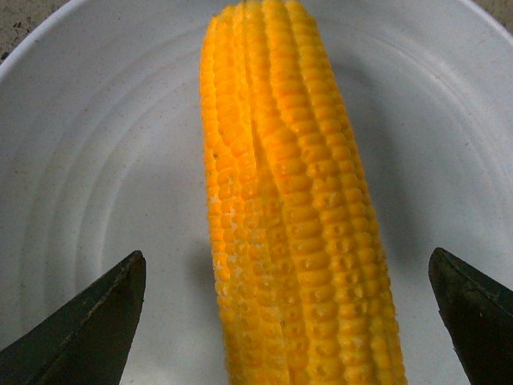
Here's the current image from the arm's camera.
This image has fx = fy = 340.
**Question:** Alignment to the plate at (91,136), two components please: lateral and vertical.
**Answer:** 2.5 inches to the left, then 1.0 inches up

**Question:** Estimate how much forward motion is left before the fingertips come level with the plate.
**Answer:** around 1.2 inches

